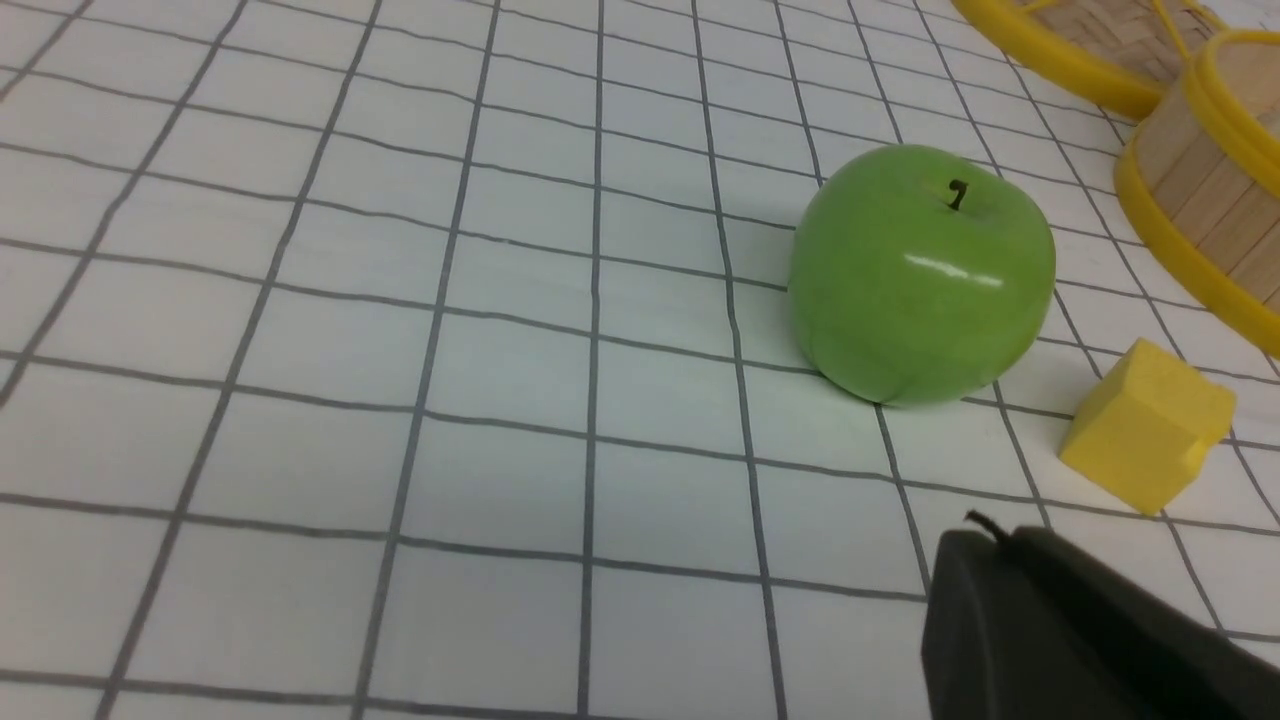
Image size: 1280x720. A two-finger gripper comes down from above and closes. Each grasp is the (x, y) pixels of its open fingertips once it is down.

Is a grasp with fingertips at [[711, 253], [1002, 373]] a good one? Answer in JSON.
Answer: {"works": false, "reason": "slips"}

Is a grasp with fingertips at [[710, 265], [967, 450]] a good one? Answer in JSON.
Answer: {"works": false, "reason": "misses"}

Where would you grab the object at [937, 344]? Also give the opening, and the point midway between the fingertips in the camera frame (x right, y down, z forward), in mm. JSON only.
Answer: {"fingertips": [[787, 202], [1054, 353]], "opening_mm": 90, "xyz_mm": [82, -29, 271]}

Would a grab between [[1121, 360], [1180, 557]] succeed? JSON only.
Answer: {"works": true}

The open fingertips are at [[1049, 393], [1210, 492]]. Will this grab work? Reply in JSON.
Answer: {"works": true}

